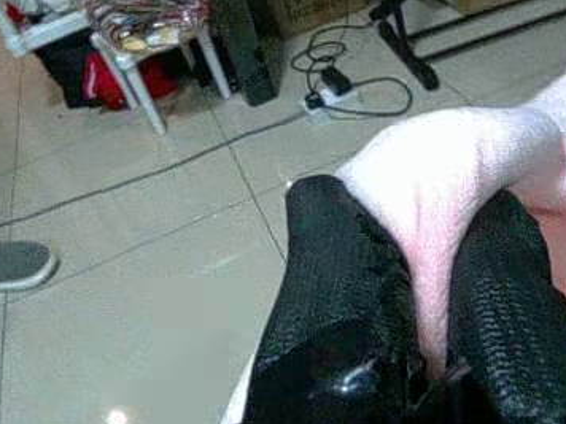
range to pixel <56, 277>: 139.5 cm.
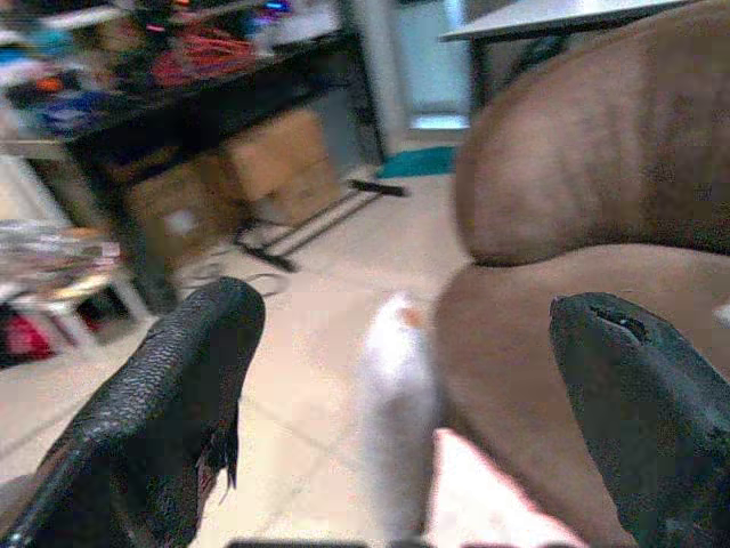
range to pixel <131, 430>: 6.0 cm.
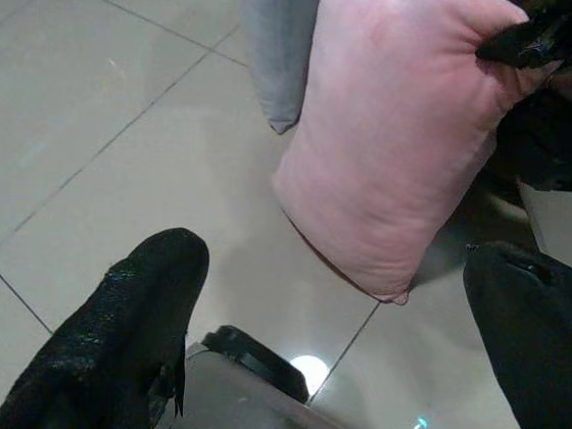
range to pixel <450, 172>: 39.3 cm.
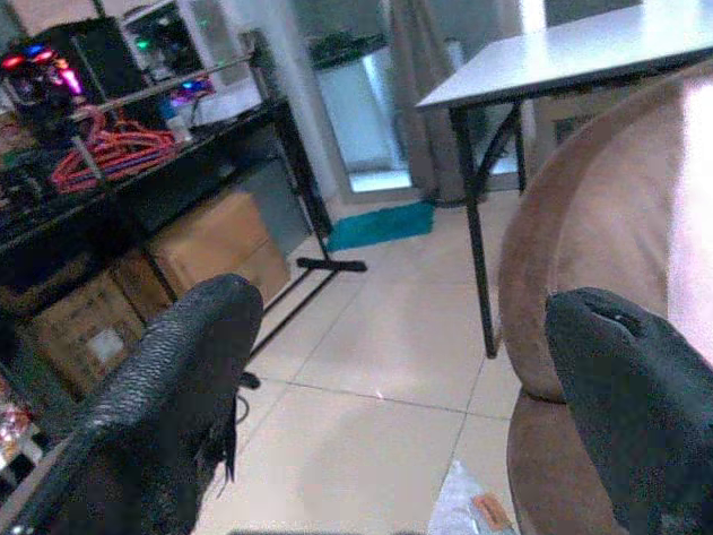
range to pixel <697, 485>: 6.3 cm.
